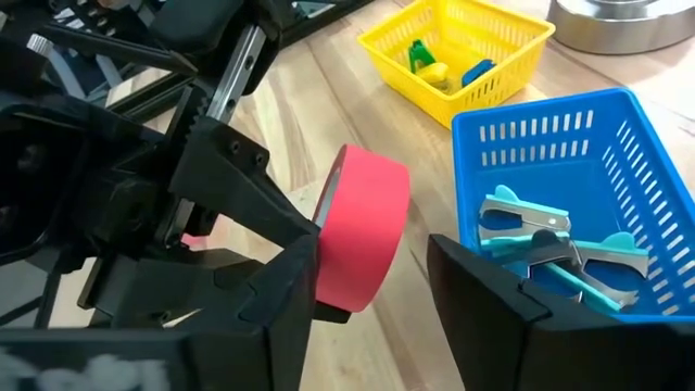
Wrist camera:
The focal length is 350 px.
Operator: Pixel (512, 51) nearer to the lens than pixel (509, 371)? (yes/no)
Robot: no
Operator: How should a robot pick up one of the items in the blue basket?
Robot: Reach in from above and grip one gently.
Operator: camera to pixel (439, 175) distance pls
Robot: around 30.8 cm
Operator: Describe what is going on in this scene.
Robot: A black mechanical gripper is holding a roll of red tape over a light wooden surface. Nearby are a blue basket containing teal and metal staple removers and a yellow basket with a few small colourful items. Part of a round metal object is visible at the top right.
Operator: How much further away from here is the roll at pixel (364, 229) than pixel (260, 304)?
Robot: around 4.4 cm
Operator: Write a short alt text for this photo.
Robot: A black robotic gripper holds a roll of red tape above a wooden table with plastic baskets on it.
